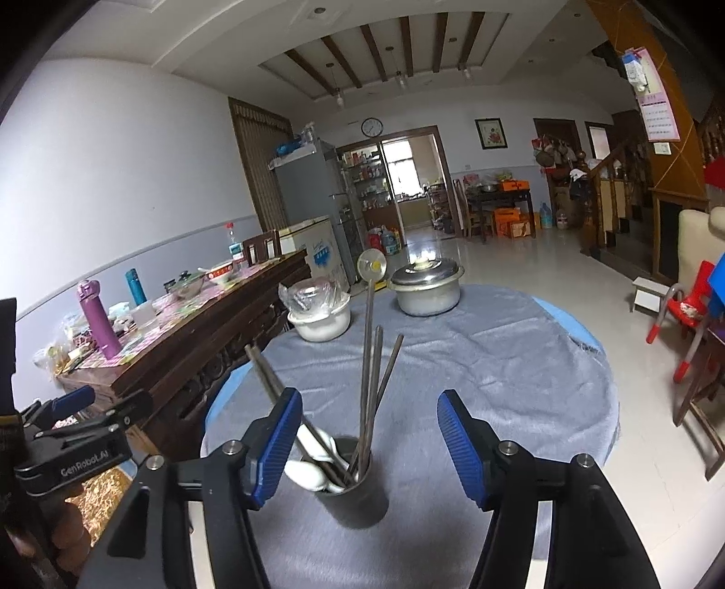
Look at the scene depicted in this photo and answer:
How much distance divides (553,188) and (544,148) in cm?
75.4

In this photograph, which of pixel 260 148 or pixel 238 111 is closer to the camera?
pixel 238 111

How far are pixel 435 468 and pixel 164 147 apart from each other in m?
2.370

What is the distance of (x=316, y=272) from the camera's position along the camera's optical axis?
2.239 metres

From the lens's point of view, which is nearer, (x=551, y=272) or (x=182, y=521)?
(x=182, y=521)

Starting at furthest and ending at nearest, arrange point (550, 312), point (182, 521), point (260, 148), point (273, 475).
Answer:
1. point (260, 148)
2. point (550, 312)
3. point (273, 475)
4. point (182, 521)

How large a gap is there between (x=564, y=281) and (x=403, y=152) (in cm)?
367.8

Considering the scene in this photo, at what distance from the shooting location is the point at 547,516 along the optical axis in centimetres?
20.5

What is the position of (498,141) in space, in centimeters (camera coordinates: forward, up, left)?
(366.0, 306.1, -224.6)

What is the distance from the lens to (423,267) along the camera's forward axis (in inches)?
28.63

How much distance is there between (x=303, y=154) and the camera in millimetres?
2729

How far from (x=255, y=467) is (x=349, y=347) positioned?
2.033ft

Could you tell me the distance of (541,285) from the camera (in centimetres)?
204.6

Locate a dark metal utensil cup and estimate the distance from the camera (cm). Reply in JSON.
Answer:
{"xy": [355, 492], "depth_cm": 23.2}

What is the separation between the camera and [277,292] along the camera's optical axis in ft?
3.165

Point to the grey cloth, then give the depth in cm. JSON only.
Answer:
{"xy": [476, 363], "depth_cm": 50.3}

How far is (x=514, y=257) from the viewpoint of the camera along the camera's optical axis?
2876 mm

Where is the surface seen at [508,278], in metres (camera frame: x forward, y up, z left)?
(2.357, 0.384, -1.323)

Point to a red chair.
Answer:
[684, 313]

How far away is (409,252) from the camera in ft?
13.795
